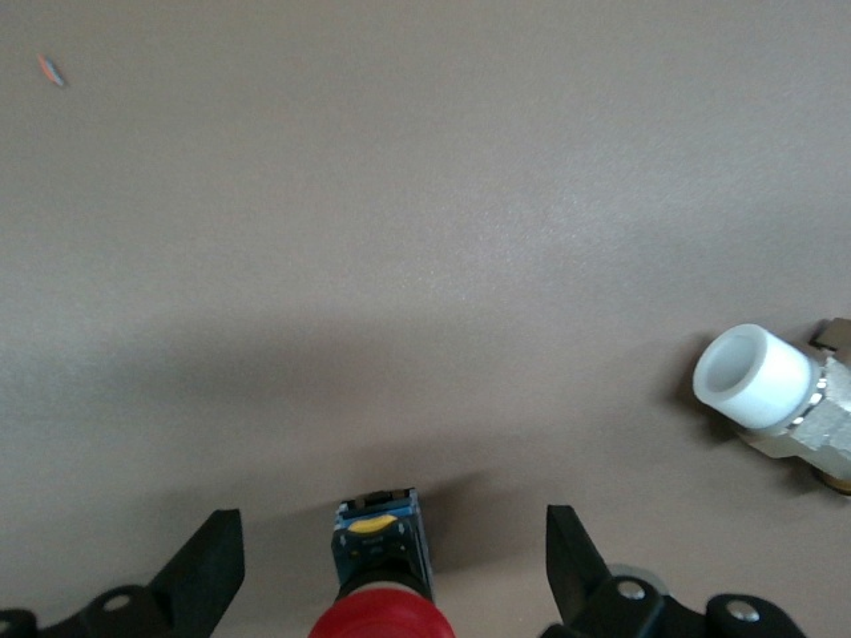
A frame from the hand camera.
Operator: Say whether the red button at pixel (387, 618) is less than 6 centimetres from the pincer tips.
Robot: yes
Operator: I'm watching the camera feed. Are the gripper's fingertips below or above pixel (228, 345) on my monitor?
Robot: below
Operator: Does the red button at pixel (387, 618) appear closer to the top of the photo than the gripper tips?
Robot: no
